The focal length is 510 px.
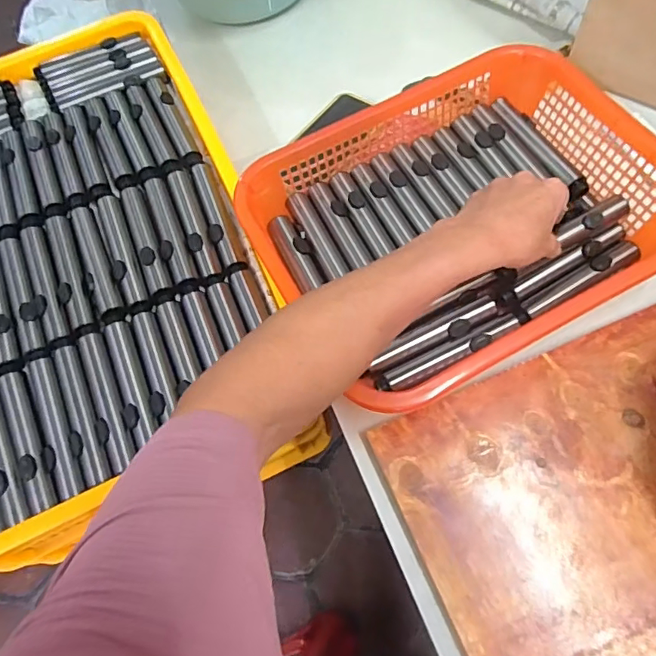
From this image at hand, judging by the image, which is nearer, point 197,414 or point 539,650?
point 197,414

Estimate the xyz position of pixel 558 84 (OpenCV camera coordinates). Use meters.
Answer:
(0.246, -0.262, 0.542)

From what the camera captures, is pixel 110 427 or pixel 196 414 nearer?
pixel 196 414

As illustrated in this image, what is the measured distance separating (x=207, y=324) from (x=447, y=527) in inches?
11.46

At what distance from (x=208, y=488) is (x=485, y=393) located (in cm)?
30.1

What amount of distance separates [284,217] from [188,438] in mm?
309

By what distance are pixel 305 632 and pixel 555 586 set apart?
627mm

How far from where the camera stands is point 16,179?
0.58 m

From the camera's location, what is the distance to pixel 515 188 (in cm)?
42.6

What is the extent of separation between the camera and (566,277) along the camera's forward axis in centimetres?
51.0

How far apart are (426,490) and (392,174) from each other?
324mm

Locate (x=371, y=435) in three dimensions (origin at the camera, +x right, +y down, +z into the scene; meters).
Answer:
(0.040, 0.099, 0.473)

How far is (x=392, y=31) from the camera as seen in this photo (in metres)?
0.76

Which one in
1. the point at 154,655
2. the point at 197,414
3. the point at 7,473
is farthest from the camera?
the point at 7,473

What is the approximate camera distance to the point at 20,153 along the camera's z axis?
591mm

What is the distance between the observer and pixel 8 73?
64.5cm

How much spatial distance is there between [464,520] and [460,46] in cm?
64.7

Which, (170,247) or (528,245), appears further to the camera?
(170,247)

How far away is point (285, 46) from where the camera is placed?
2.527ft

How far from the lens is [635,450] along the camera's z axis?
1.482 feet

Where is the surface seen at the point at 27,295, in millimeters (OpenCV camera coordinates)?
(-313, -34, 518)

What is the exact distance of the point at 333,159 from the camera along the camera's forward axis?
0.54m

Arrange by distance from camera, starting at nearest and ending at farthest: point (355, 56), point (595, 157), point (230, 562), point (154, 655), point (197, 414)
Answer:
point (154, 655) < point (230, 562) < point (197, 414) < point (595, 157) < point (355, 56)
